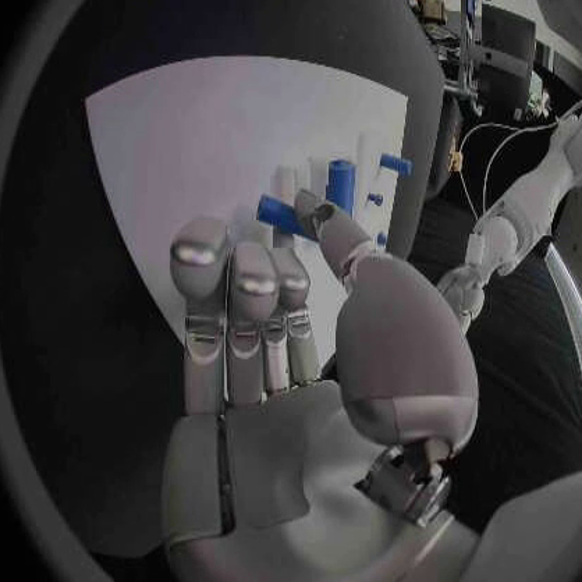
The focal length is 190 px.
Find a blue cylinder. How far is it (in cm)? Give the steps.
Location: (340, 185)
Edge pixels: (327, 187), (354, 187)
Size in pixels = 354 − 327 = 27 px
True size ≈ 2.3 cm
Depth = focal length × true size ÷ size in pixels = 190 × 2.3 ÷ 27 = 16.2 cm
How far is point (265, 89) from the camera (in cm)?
9.5
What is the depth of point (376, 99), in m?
0.18
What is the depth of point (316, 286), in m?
0.23
